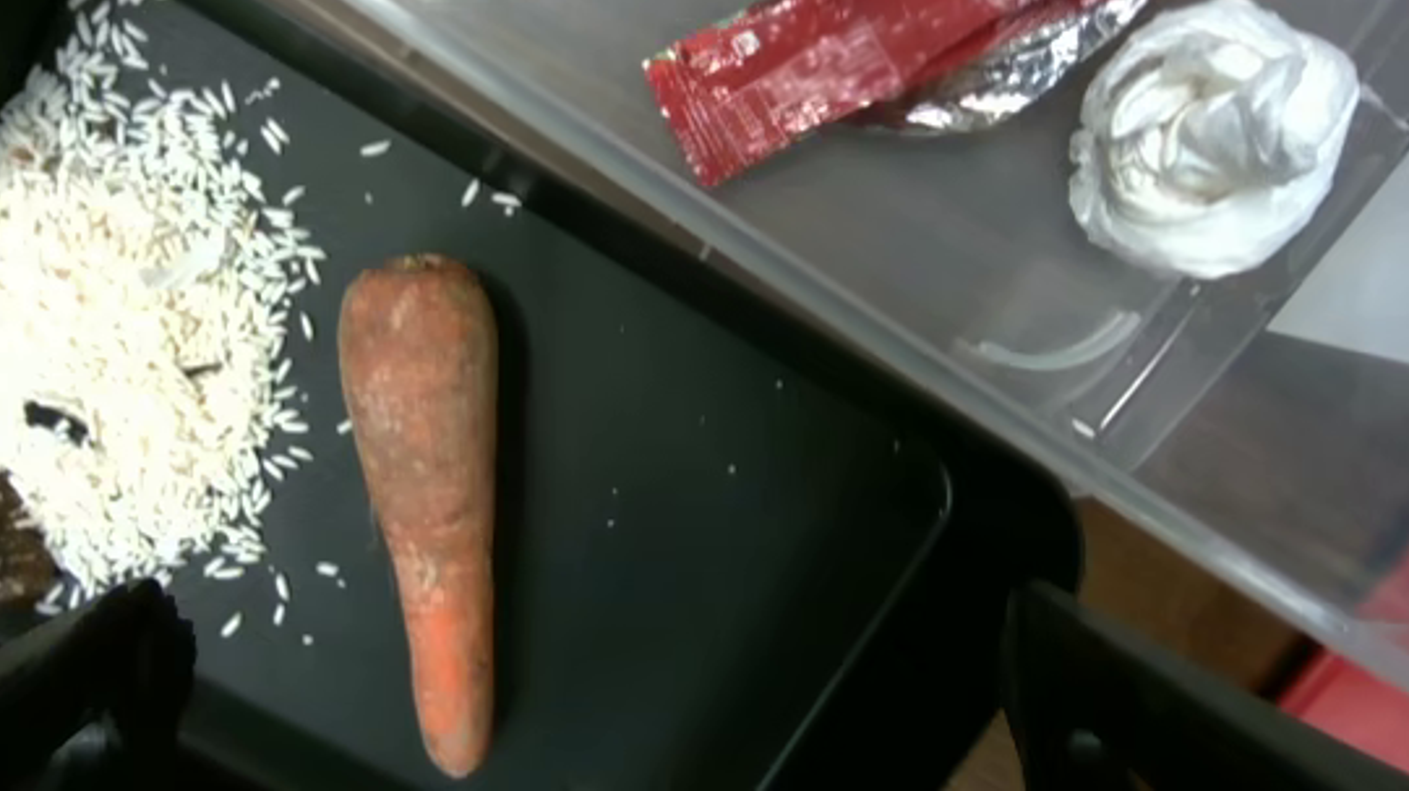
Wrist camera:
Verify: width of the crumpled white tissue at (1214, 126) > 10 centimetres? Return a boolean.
False

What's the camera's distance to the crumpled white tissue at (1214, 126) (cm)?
15.9

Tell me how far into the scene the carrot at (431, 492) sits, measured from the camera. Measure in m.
0.183

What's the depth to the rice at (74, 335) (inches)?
7.9

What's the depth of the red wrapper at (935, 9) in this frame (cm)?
17.5

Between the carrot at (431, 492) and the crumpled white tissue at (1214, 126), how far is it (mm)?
171

